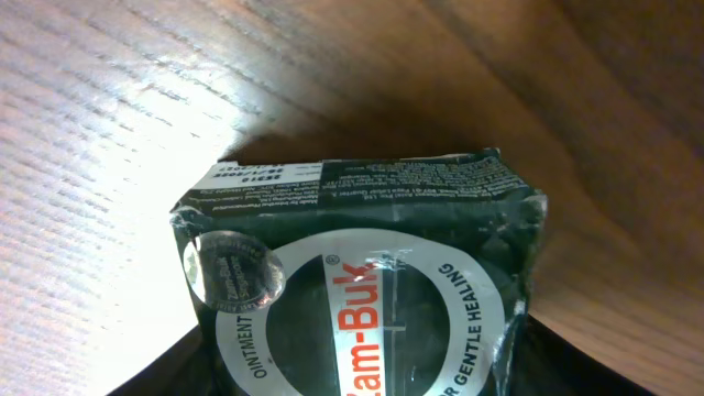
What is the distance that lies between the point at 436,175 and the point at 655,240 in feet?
0.21

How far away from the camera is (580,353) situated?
0.06 m

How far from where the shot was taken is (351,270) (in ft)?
0.20

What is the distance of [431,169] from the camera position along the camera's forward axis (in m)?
0.07

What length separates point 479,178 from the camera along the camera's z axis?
6.5 cm

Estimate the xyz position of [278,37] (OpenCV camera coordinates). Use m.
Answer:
(-0.013, -0.030, 0.067)

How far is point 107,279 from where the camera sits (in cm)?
9.2

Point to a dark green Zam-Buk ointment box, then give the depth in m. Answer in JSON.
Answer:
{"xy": [363, 274], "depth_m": 0.062}

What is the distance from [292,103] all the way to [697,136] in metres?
0.09

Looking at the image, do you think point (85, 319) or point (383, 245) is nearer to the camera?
point (383, 245)

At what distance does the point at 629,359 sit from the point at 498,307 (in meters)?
0.07

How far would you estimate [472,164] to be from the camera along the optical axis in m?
0.07

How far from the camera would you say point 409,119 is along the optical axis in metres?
0.07

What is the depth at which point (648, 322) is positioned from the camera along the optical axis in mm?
99

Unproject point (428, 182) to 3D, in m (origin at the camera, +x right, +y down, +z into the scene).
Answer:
(0.014, -0.003, 0.065)

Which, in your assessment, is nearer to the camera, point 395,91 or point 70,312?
point 395,91

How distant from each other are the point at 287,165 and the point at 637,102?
7.3cm
